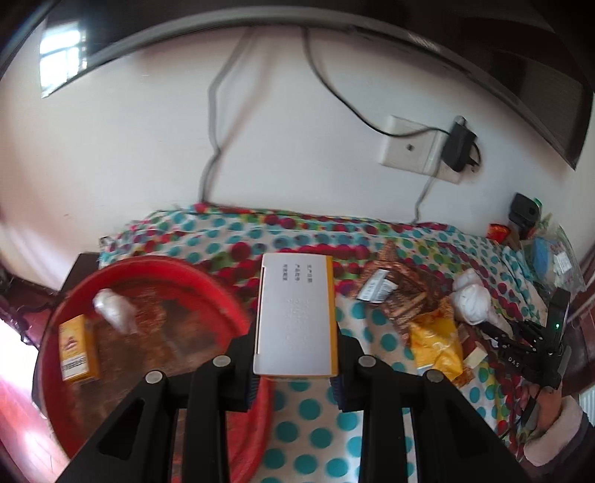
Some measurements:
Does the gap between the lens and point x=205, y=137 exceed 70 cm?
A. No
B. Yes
A. No
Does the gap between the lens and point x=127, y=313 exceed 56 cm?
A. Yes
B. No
B. No
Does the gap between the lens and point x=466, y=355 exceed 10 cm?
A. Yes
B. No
A. Yes
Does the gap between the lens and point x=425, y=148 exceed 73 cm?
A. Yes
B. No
B. No
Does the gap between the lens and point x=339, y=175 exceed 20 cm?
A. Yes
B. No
A. Yes
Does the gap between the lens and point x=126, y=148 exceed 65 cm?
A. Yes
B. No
B. No
